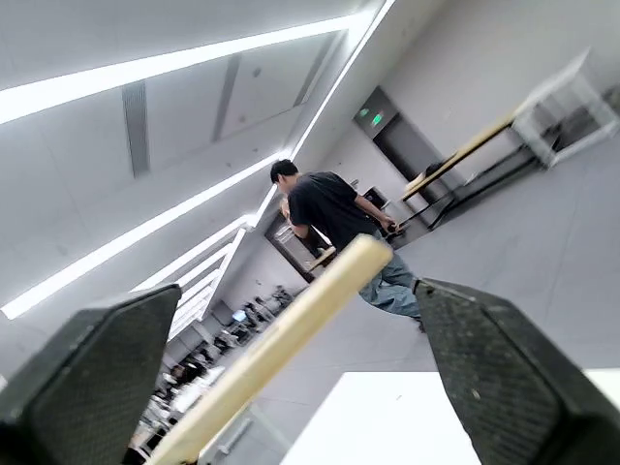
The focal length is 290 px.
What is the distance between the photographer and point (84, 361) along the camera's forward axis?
0.06 metres

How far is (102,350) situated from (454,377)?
8.5 centimetres

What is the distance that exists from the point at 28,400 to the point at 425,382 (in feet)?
2.03

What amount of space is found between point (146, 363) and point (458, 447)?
466 mm

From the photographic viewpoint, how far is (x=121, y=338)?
0.07 m

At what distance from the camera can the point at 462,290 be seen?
0.245 ft

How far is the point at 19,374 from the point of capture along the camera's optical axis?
59 mm

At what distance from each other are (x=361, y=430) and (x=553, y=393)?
63.4 centimetres

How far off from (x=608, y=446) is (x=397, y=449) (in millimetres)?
534

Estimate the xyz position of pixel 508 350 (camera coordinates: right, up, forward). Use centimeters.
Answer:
(3.9, -1.9, 5.7)

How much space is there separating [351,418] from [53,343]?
682mm

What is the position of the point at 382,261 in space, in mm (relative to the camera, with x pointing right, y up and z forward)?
(35, -4, 136)

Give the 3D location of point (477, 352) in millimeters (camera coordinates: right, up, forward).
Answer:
(38, -22, 66)

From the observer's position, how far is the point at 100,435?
0.07 metres

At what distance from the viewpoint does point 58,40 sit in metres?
1.49

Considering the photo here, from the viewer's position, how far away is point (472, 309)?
0.07m

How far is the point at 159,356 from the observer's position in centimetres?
8.4

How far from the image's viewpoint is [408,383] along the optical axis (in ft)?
1.95
